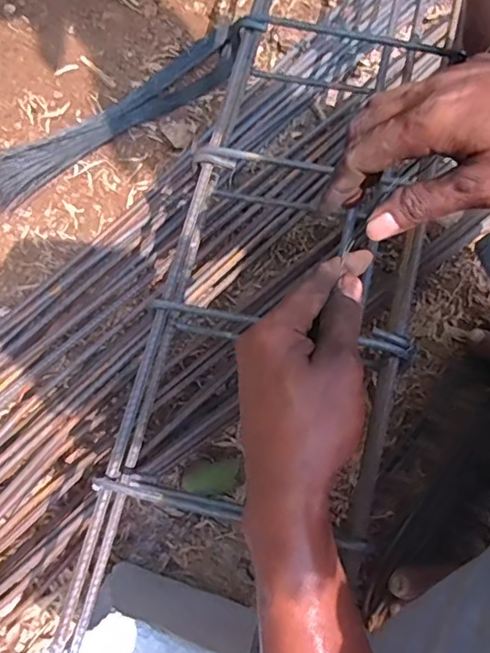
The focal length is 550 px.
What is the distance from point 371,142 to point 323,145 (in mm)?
550

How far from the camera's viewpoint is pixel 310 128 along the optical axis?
850mm

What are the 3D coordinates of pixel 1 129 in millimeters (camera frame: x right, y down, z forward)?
(-335, -271, 754)

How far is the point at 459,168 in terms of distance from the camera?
0.292 metres

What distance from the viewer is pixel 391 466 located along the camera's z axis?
0.732 metres

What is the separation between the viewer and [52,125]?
2.525ft

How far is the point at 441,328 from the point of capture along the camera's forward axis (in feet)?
2.554

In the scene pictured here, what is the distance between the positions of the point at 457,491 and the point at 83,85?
761 mm

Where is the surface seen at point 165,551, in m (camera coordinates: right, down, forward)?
(-0.105, 0.296, 0.721)

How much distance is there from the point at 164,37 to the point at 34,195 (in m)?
0.308

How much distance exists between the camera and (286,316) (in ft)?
1.044

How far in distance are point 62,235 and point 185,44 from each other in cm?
34.7

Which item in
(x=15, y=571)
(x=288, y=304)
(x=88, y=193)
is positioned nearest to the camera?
(x=288, y=304)

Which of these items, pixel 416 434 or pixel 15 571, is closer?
pixel 15 571

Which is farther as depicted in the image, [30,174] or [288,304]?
[30,174]

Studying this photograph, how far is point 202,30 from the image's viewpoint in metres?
0.850

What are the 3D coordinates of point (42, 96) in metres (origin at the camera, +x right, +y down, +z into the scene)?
(-0.282, -0.320, 0.765)

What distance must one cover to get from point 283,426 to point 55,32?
28.92 inches

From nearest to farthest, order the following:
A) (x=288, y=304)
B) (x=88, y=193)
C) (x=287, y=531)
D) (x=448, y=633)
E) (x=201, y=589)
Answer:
(x=287, y=531), (x=288, y=304), (x=448, y=633), (x=201, y=589), (x=88, y=193)

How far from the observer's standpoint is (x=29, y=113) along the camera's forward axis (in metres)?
0.761

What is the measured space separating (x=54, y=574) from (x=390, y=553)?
43.9cm

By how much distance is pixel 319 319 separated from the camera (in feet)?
1.101

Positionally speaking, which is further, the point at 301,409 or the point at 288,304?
the point at 288,304
